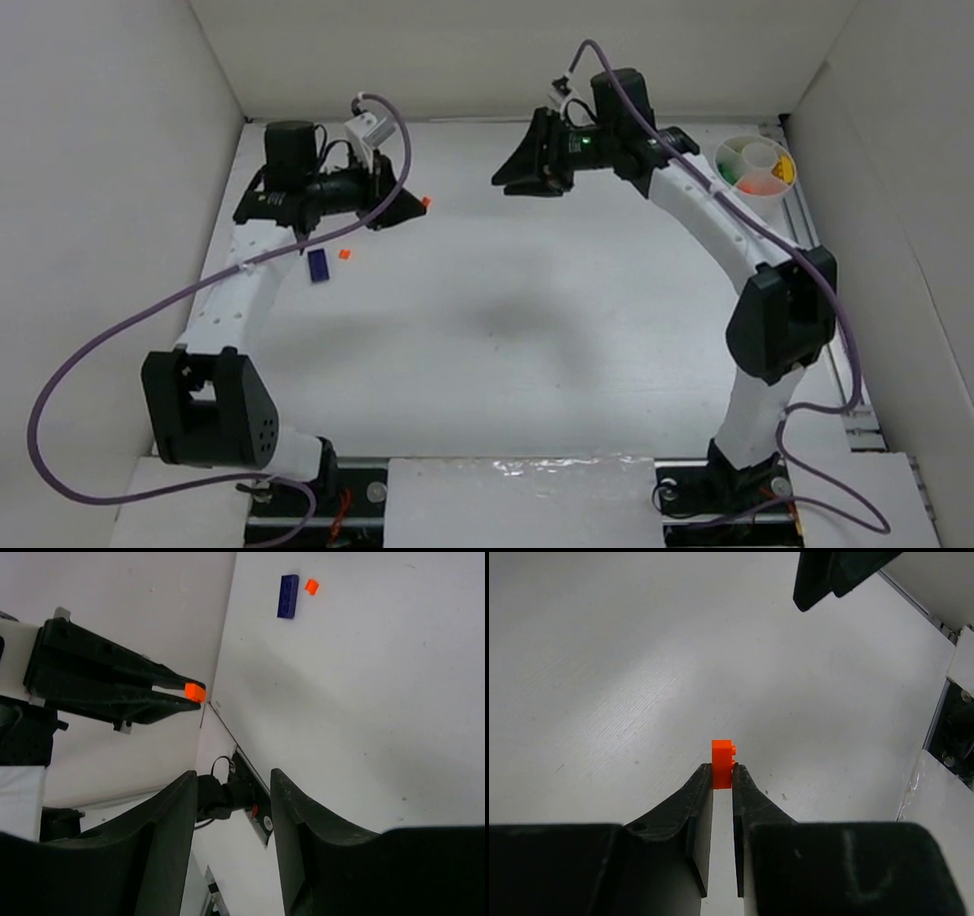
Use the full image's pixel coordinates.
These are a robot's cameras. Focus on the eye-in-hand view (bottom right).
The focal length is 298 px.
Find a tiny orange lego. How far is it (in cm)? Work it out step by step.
Position in the image: (723, 755)
Edges: (723, 789), (724, 739)
Apparent size = sqrt((724 - 723)^2 + (789 - 739)^2) = 50 px
Actual size: about 2.4 cm
Distance = focal length * actual size / apparent size = 298 * 2.4 / 50 = 14.3 cm
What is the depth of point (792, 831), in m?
0.03
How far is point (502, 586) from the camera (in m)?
0.37
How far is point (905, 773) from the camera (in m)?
0.51
